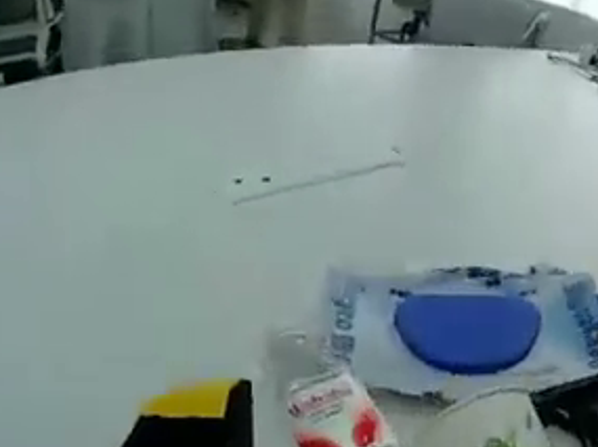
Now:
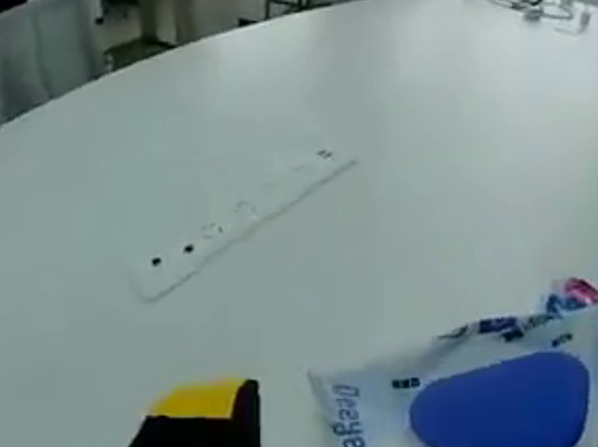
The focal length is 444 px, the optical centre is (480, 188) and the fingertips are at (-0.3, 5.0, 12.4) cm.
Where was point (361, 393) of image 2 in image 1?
[365, 290]
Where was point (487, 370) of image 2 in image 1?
[463, 297]
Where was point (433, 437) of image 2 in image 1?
[406, 330]
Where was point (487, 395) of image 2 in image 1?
[457, 314]
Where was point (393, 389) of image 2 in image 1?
[390, 294]
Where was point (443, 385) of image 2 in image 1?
[426, 299]
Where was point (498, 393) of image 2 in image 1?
[465, 314]
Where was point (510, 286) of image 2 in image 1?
[508, 255]
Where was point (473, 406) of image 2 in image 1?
[444, 317]
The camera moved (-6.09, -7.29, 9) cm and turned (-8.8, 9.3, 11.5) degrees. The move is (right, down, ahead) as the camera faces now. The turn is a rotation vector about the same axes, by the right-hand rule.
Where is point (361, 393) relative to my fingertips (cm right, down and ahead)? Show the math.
Same point in image 1: (365, 290)
Lens distortion: too large to triangulate
Depth by eye ~ 23.7 cm
Right of the camera ~ -7.1 cm
Down from the camera ~ 12.2 cm
From the fingertips = (right, down, depth) - fingertips = (-7.1, 12.2, 23.7) - (-0.3, 5.0, 12.4) = (-6.8, 7.2, 11.3) cm
Is that point where the fingertips would close? no
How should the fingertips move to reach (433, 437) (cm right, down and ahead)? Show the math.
Same point in image 1: (406, 330)
Lens distortion: too large to triangulate
Depth by eye ~ 21.9 cm
Right of the camera ~ -2.6 cm
Down from the camera ~ 13.9 cm
From the fingertips = (right, down, depth) - fingertips = (-2.6, 13.9, 21.9) - (-0.3, 5.0, 12.4) = (-2.3, 8.9, 9.5) cm
Is that point where the fingertips would close? no
